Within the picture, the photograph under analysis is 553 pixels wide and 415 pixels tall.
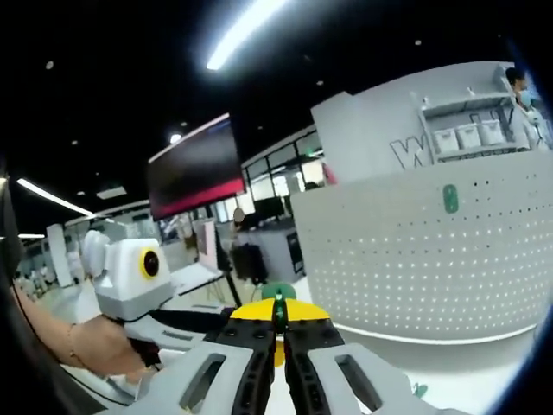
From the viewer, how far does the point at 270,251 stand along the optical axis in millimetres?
2674

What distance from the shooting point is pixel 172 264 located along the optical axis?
12.533 ft

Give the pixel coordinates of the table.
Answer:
(467,372)

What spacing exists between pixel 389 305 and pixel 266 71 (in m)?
2.547

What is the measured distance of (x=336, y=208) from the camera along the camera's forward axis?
0.358 metres

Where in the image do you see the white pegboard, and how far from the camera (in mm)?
[431,260], 229 mm

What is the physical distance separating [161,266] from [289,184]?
4413mm

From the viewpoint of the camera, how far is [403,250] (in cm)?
26.8

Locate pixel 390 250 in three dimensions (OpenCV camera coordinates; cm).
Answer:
(20.2, 6.7, 28.8)

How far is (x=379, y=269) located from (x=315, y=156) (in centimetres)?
376.3

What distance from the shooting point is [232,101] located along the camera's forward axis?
234.0 centimetres

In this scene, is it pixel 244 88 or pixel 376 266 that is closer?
pixel 376 266

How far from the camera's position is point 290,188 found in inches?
176.36

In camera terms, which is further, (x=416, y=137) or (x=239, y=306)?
(x=416, y=137)

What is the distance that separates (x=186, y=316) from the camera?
5.31 inches

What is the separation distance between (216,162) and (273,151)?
420.0cm

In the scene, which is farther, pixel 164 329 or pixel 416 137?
pixel 416 137

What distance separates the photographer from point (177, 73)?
1.344m

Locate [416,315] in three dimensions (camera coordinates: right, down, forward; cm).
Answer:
(27.8, 20.7, 25.3)

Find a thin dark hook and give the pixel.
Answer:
(277,312)
